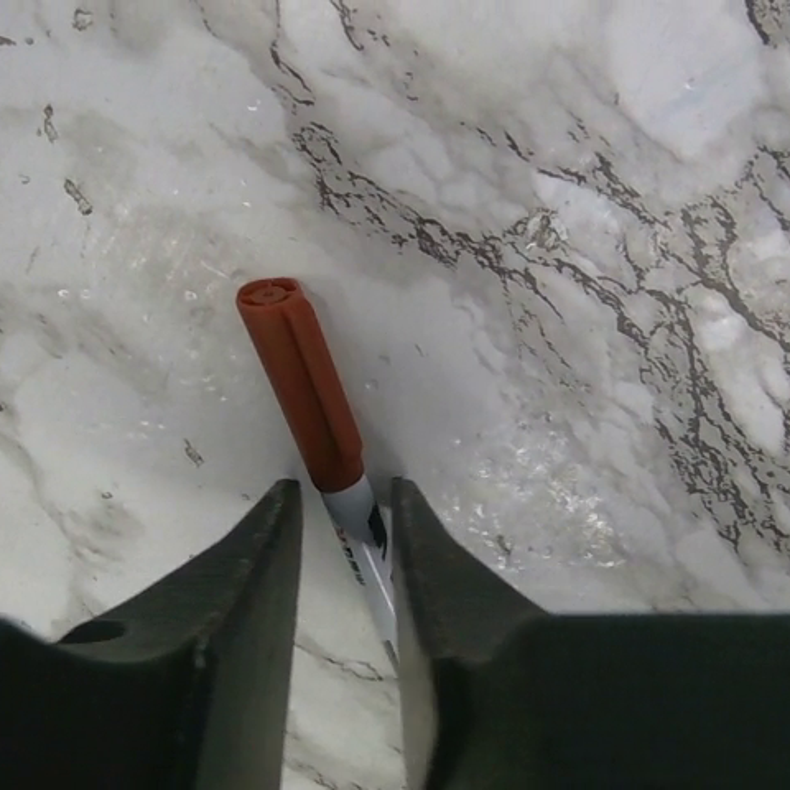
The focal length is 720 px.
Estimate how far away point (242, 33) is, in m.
0.115
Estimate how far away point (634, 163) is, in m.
0.124
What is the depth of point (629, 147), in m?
0.122
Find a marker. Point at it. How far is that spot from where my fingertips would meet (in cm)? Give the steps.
Where the fingertips would meet: at (345, 493), depth ≈ 14.9 cm
Marker: at (274, 305), depth ≈ 12.4 cm
Ahead = object depth − fingertip depth = 12.4 − 14.9 = -2.5 cm
Right of the fingertips ≈ -1.1 cm
Down from the fingertips ≈ -3.6 cm
Straight-line distance = √(ahead² + right² + down²) = √((-2.5)² + (-1.1)² + (-3.6)²) = 4.5 cm
